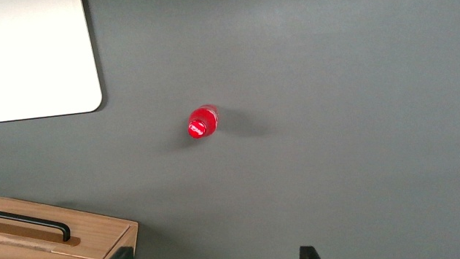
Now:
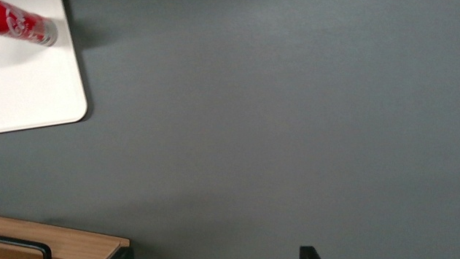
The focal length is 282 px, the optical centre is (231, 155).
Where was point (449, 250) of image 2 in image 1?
[426, 236]
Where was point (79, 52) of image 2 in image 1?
[95, 47]
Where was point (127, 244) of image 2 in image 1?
[136, 227]
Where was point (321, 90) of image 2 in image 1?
[318, 89]
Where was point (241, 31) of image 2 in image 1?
[248, 33]
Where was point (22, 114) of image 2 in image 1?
[40, 103]
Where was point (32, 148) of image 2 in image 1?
[48, 135]
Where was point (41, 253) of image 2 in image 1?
[61, 232]
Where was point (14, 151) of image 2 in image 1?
[31, 137]
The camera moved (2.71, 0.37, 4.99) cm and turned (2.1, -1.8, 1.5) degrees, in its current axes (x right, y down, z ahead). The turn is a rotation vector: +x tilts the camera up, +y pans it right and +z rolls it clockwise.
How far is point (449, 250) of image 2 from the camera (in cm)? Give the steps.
In image 1: (426, 236)
Lens distortion: small
With the camera's turn undone = (426, 236) rotated by (-2.1, 1.8, -1.5) degrees = (444, 244)
Disparity in y = 244 − 250 = -6 px, too small to triangulate
Depth ≈ 59.4 cm
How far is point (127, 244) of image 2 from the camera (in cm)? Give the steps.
In image 1: (136, 227)
Lens distortion: small
With the camera's turn undone = (136, 227) rotated by (-2.1, 1.8, -1.5) degrees = (147, 240)
Disparity in x = 147 − 127 = 20 px
Pixels from centre = 147 − 231 = -84 px
Depth = (focal length × move right − pixels from centre × move ahead) / disparity = (282 × 2.71 − (-84) × 4.99) / 20 = (764.22 − (-419.16)) / 20 = 1183.38 / 20 = 59.2 cm
